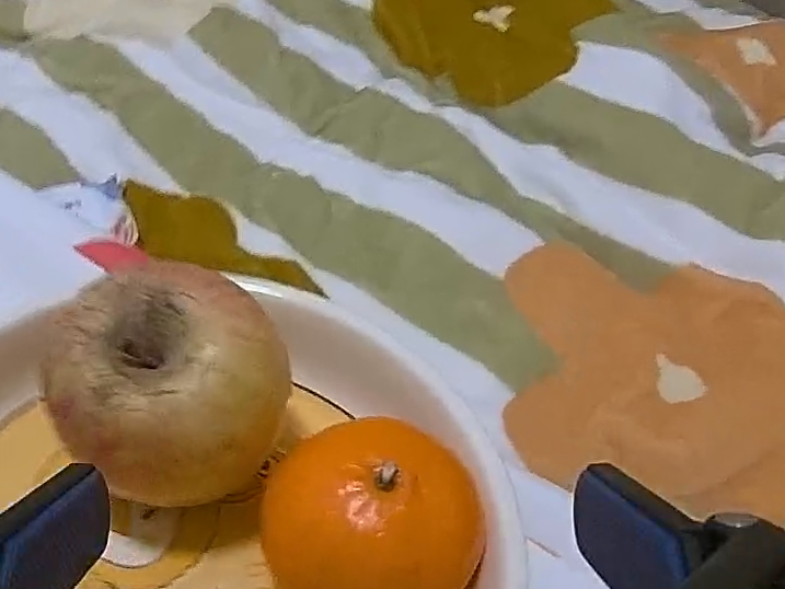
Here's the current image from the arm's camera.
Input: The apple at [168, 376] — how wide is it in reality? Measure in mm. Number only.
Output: 68
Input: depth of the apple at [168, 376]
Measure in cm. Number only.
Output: 21
